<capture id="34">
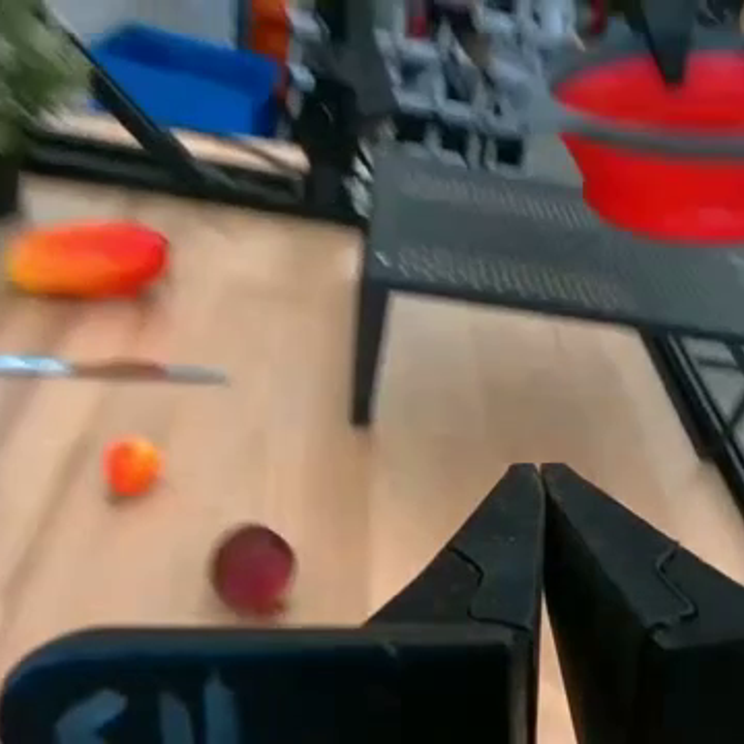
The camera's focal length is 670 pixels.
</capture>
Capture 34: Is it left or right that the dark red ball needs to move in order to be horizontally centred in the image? Right.
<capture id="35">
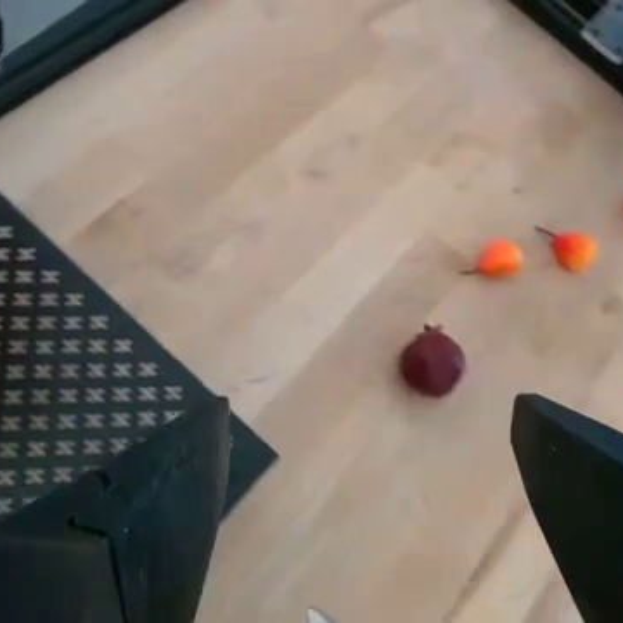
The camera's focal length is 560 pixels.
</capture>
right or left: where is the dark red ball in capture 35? Right.
